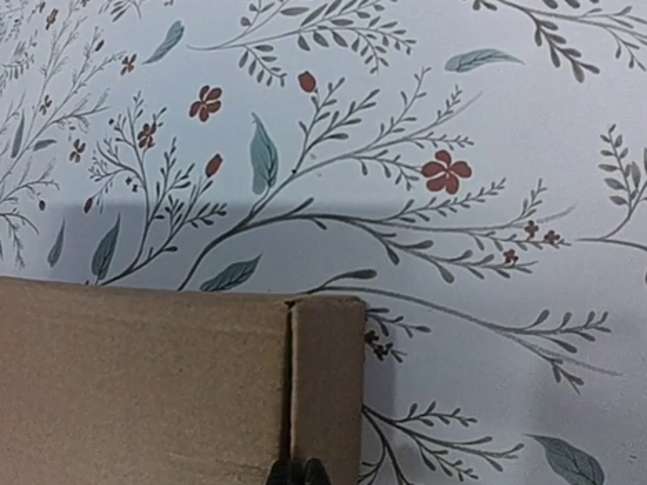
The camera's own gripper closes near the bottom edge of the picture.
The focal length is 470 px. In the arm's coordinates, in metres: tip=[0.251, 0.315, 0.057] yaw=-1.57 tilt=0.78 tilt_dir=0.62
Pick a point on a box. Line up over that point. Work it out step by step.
Box: pixel (113, 425)
Spot straight below the gripper: (371, 433)
Gap right in the image ≈ -0.052 m
Gap up in the image ≈ 0.006 m
Image right, in the arm's axes = (cos(yaw), sin(yaw)) = (cos(-1.57), sin(-1.57)) = (0.001, -1.000)
Image up, in the arm's axes = (-sin(yaw), cos(yaw)) = (1.000, 0.001)
Move = gap right × image right + gap up × image up = -0.052 × (0.001, -1.000) + 0.006 × (1.000, 0.001) = (0.006, 0.052) m
Target = tip + move = (0.251, 0.315) + (0.006, 0.052) = (0.257, 0.367) m
Length of the move = √(0.006² + 0.052²) = 0.052 m
Lined up to begin with (within 0.02 m)? 0.052 ≥ 0.02, so no
